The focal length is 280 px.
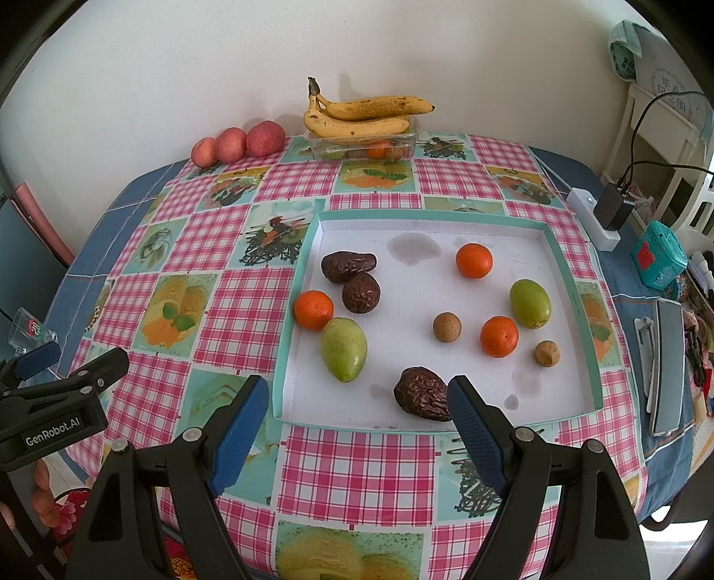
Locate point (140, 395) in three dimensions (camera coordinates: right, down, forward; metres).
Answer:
(-0.246, 0.101, 0.229)

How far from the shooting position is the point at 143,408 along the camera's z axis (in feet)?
0.72

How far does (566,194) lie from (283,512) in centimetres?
58.2

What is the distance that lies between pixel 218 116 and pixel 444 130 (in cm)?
49.8

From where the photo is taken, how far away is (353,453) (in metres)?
0.20

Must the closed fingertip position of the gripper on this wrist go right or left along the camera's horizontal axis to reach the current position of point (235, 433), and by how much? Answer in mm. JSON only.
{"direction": "left", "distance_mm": 39}

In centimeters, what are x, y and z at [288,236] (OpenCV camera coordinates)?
(-8.4, -8.8, 32.9)

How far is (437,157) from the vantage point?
0.41 metres

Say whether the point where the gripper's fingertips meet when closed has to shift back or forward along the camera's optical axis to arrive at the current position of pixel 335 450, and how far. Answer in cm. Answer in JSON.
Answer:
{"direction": "forward", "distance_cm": 6.9}

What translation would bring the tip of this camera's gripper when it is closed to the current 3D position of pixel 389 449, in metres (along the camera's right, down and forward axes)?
(0.026, 0.077, 0.067)

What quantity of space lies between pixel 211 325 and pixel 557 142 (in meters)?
0.73

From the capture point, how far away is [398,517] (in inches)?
6.35

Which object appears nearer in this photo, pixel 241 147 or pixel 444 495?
pixel 444 495

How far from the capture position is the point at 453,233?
304 mm

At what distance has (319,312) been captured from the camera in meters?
0.24

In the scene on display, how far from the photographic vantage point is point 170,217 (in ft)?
1.29

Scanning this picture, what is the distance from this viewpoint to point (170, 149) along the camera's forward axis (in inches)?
20.19

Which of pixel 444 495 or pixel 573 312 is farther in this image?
pixel 573 312

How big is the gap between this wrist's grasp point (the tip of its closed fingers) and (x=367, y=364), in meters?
0.10

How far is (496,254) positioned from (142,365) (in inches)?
17.29

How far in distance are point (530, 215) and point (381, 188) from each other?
21.3 centimetres

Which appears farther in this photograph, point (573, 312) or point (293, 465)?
point (573, 312)

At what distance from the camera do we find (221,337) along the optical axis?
0.26m

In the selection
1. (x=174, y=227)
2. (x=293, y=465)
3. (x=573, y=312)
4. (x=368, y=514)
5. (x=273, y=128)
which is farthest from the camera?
(x=273, y=128)

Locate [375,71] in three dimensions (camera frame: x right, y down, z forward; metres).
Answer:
(0.038, -0.440, 0.372)

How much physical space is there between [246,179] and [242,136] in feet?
0.42

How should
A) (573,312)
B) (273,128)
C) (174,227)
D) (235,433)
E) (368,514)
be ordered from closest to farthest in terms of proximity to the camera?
(235,433)
(368,514)
(573,312)
(174,227)
(273,128)
